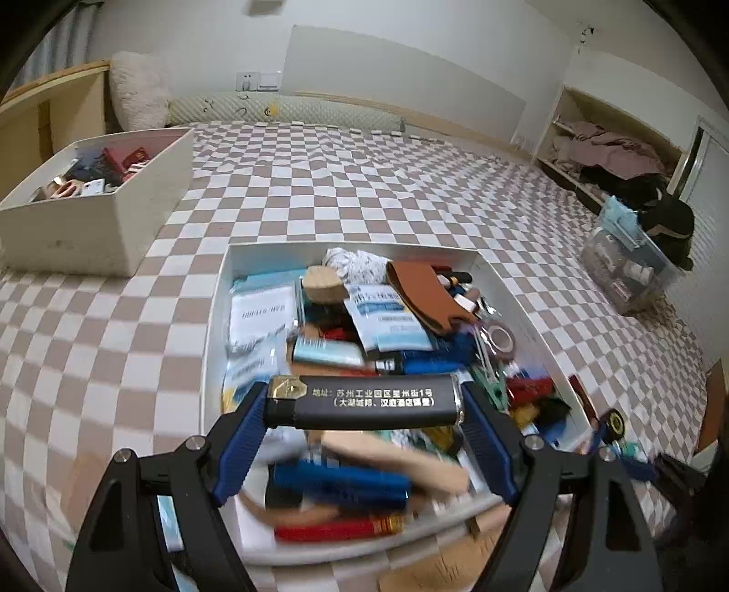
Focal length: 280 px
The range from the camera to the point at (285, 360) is 19.3 centimeters.
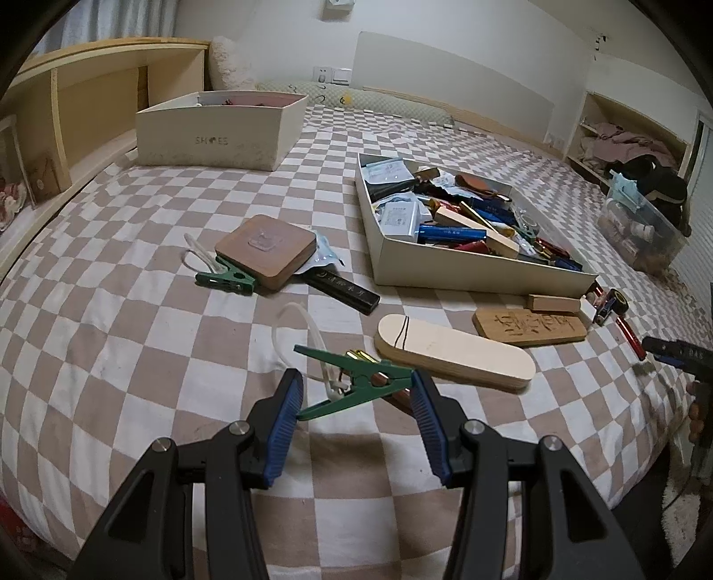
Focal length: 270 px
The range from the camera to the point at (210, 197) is 30.7 centimeters.
